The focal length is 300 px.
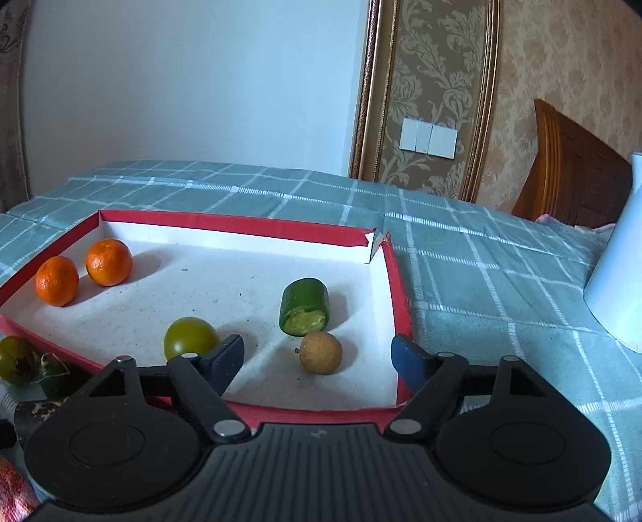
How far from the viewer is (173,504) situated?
33mm

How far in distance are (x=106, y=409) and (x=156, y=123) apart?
3.147ft

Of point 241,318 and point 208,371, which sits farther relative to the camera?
point 241,318

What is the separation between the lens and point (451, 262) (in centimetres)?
32.3

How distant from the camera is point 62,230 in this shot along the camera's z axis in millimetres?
299

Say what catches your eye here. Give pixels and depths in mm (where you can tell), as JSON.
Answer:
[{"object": "red box", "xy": [395, 289], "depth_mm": 209}, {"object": "white kettle", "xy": [618, 281]}, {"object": "green round fruit", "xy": [191, 337], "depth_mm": 150}, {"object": "small brown fruit", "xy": [321, 352], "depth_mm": 166}]

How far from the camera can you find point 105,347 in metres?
0.164

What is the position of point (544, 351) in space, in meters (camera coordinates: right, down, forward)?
(0.199, 0.074, 0.201)

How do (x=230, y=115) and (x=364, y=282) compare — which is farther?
(x=230, y=115)

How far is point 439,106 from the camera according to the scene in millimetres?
699

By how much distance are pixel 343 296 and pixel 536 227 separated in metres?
0.526

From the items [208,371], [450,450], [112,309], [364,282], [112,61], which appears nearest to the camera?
[450,450]

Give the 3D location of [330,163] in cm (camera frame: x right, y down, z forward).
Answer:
(3.7, -30.7, 85.0)

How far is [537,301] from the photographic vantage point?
0.884 feet

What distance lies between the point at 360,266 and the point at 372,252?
18mm

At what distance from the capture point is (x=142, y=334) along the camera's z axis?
0.182 m

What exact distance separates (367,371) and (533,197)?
983mm

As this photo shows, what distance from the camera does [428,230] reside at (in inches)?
15.49
